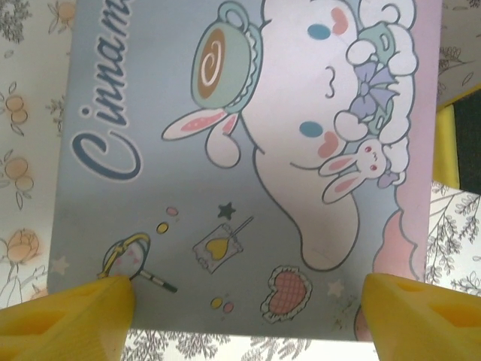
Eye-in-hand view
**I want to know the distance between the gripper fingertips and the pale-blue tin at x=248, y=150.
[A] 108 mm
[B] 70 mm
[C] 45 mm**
C

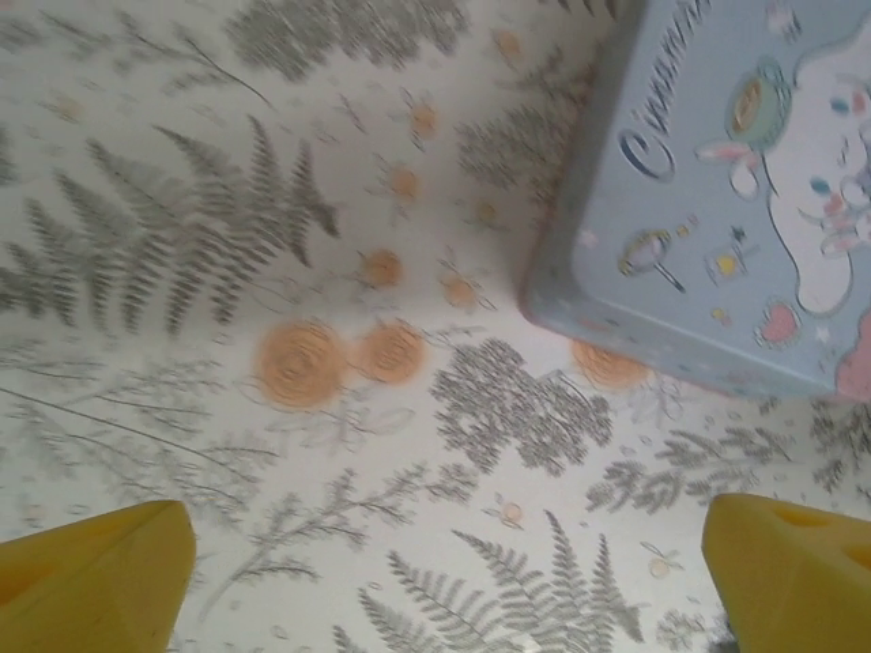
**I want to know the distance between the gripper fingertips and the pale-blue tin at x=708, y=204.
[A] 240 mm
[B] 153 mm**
B

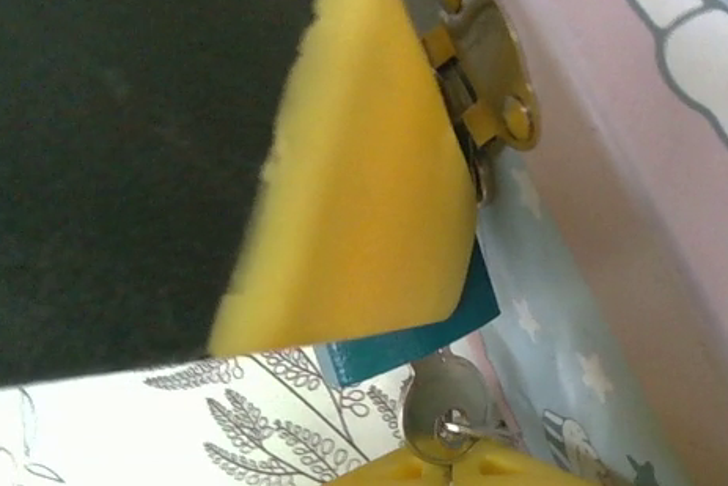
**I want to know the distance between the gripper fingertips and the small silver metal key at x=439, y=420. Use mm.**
16 mm

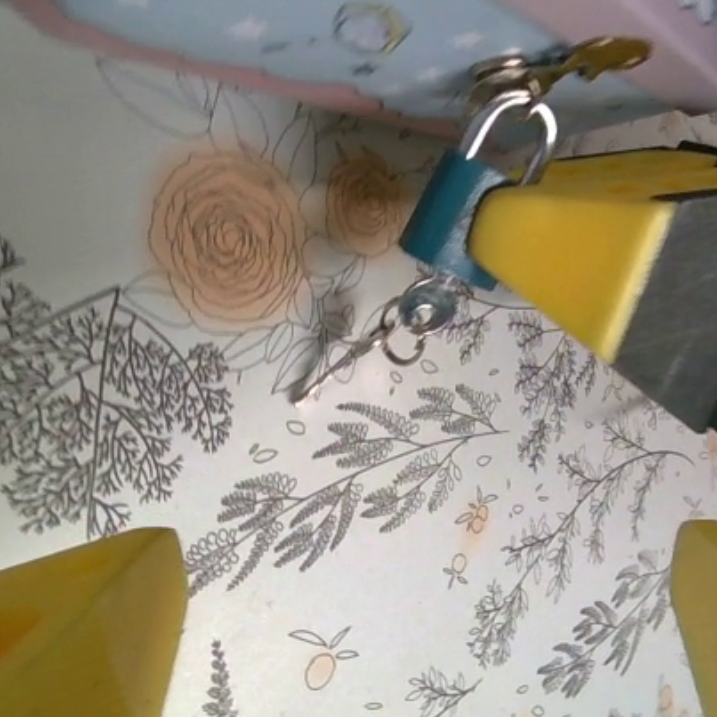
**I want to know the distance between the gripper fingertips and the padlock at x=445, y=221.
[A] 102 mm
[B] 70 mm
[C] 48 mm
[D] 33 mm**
B

